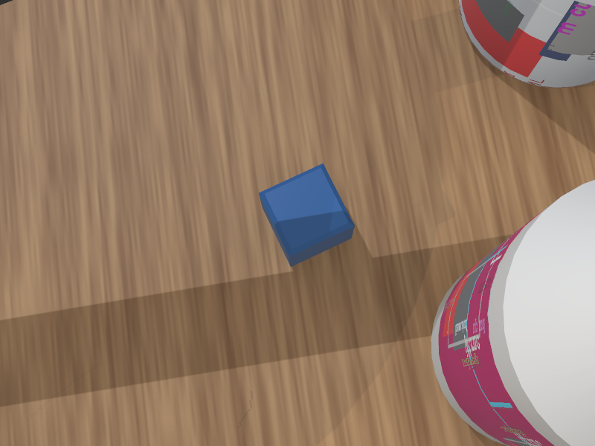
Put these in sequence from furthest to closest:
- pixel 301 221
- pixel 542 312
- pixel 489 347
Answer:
1. pixel 301 221
2. pixel 489 347
3. pixel 542 312

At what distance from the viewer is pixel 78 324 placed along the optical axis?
0.253 meters

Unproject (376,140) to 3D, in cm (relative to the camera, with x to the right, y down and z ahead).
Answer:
(2.8, -2.9, 26.6)

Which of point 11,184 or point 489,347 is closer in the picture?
point 489,347

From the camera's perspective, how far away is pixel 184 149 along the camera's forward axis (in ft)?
0.873

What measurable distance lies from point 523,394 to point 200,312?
0.126m

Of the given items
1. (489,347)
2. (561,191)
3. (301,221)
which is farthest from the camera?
(561,191)

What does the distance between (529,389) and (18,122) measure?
0.199 m

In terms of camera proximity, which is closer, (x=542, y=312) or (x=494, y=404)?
(x=542, y=312)

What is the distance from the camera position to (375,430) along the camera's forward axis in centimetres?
24.4

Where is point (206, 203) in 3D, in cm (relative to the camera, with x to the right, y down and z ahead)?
(-3.1, -0.7, 26.2)

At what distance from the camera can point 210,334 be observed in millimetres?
252

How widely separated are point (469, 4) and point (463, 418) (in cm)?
13.7

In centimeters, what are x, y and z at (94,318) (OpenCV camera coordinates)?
(-6.7, 3.2, 25.4)

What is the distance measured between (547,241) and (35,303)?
6.80 inches

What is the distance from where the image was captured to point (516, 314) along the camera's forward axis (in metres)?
0.154

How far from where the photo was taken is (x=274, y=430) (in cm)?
24.5

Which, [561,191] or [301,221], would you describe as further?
[561,191]

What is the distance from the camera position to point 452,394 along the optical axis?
0.231 metres

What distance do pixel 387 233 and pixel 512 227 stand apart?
0.042 meters

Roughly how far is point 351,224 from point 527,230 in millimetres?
82

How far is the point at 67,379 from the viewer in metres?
0.249

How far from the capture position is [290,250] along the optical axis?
23.5cm
